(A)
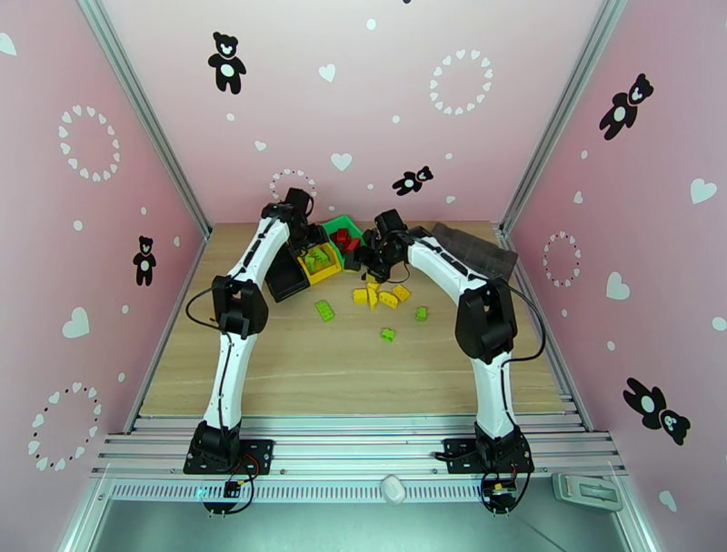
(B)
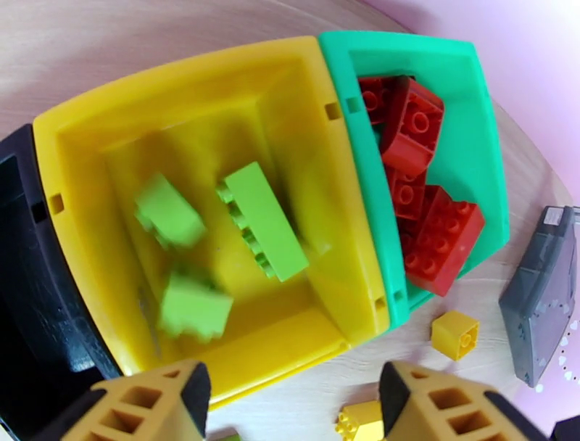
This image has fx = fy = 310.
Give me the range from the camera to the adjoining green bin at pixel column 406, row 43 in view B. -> about 125 millimeters
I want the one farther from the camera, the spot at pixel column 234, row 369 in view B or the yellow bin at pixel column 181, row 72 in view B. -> the spot at pixel column 234, row 369 in view B
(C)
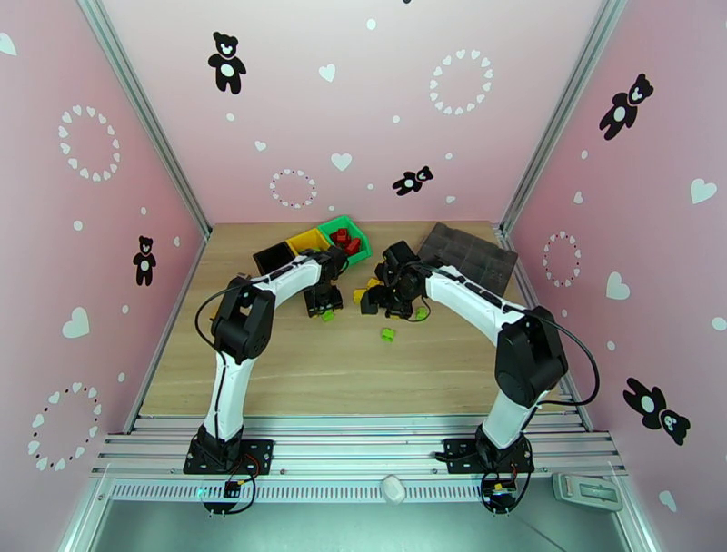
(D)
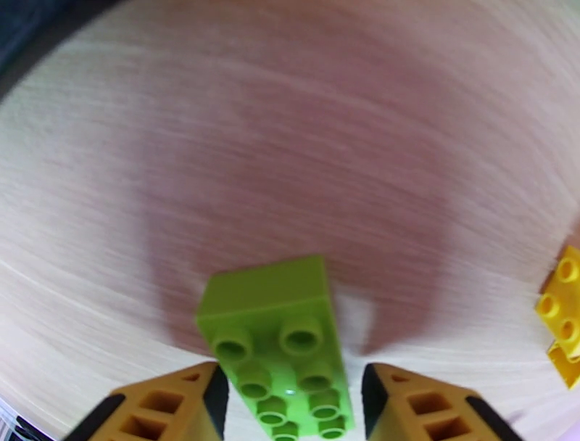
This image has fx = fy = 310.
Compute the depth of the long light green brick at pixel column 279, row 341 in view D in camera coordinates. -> about 67 millimeters
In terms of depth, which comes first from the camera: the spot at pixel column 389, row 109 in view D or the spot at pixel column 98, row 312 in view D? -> the spot at pixel column 389, row 109 in view D
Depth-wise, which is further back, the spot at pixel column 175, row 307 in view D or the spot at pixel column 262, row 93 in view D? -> the spot at pixel column 175, row 307 in view D
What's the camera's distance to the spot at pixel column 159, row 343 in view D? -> about 95 millimeters
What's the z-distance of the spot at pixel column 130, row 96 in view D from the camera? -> about 62 millimeters
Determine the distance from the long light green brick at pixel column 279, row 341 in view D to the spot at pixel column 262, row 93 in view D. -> about 56 millimeters
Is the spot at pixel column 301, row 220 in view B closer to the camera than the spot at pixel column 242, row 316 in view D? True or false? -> false
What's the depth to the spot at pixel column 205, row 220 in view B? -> about 179 millimeters
